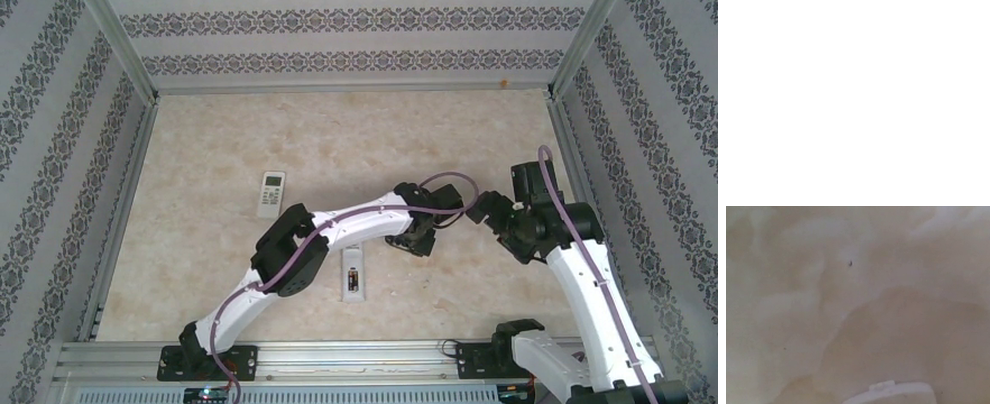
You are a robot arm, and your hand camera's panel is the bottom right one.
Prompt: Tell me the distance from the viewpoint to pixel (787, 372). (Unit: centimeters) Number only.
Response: 8.7

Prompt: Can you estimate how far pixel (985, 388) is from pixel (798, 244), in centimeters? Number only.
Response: 5.8

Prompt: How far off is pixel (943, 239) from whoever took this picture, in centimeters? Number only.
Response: 7.6

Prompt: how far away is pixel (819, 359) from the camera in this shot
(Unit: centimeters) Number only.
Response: 8.6

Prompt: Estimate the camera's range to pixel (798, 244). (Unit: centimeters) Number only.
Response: 8.1

